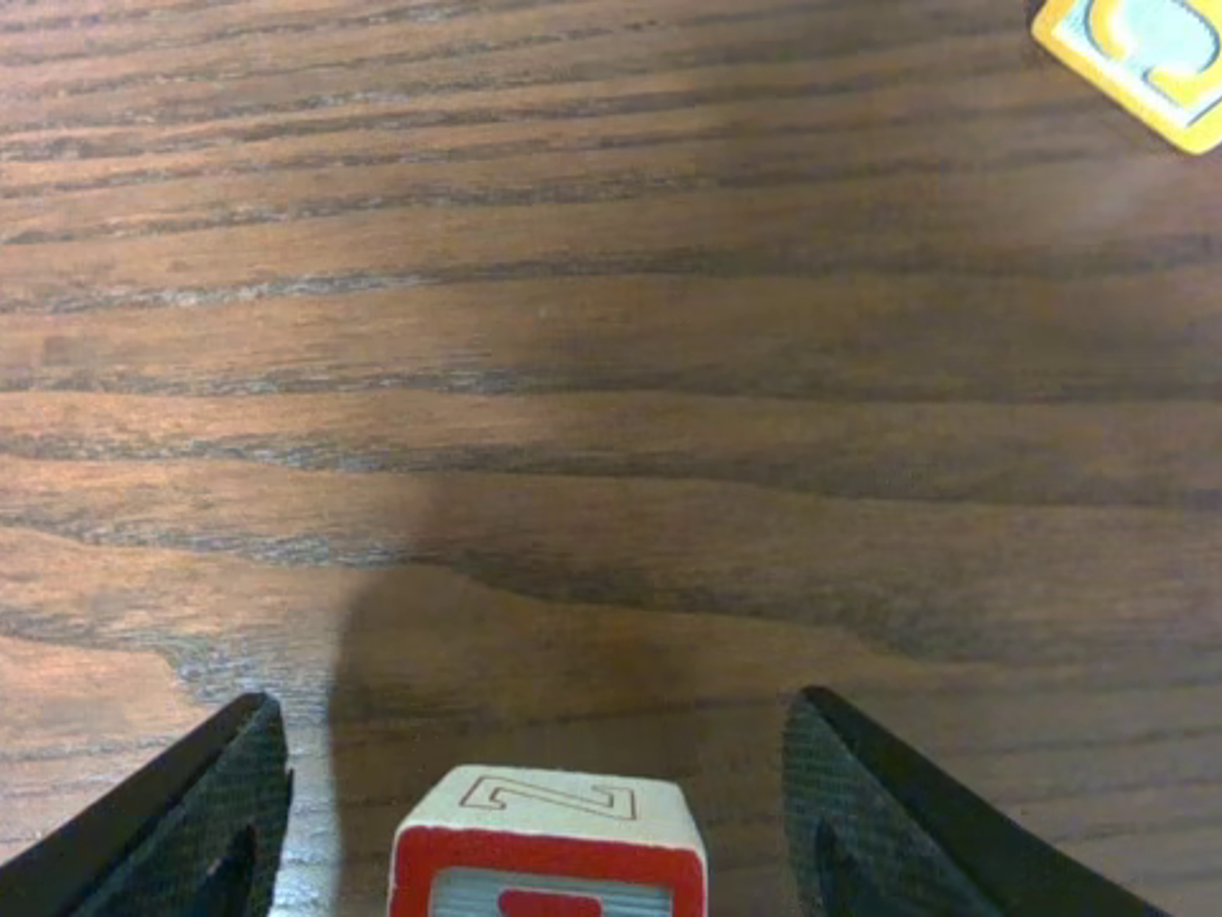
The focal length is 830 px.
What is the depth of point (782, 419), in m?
0.113
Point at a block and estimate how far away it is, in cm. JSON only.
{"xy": [523, 841], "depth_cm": 7.7}
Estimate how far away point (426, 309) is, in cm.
12.0
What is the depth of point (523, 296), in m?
0.119
